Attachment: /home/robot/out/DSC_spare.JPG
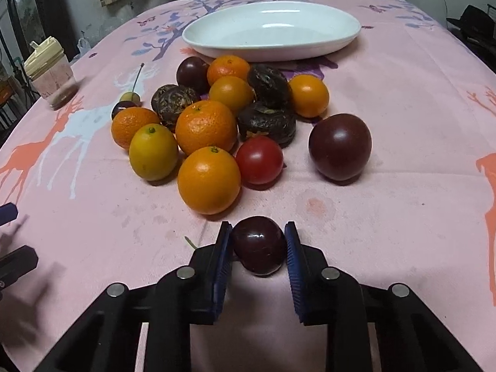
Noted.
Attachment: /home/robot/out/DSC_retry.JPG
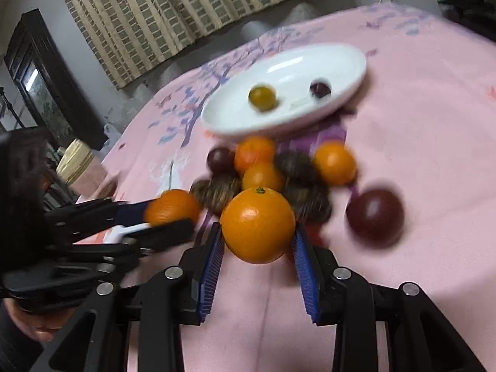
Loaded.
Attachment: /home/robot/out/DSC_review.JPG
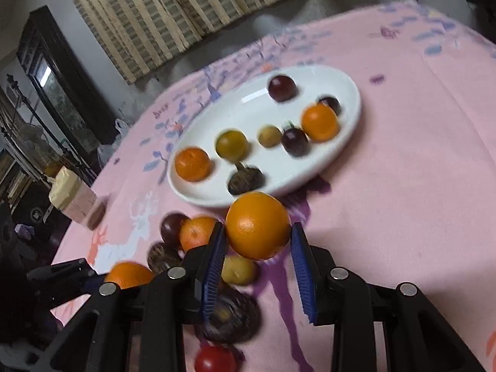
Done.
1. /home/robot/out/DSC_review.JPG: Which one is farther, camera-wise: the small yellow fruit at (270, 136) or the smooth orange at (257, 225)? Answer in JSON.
{"value": "small yellow fruit"}
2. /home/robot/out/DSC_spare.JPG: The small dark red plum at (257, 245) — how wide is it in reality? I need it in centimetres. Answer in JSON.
{"value_cm": 2.5}
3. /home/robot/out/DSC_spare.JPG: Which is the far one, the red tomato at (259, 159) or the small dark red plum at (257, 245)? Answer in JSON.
{"value": "red tomato"}
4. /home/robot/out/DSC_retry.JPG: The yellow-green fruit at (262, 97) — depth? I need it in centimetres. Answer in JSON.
{"value_cm": 30.1}
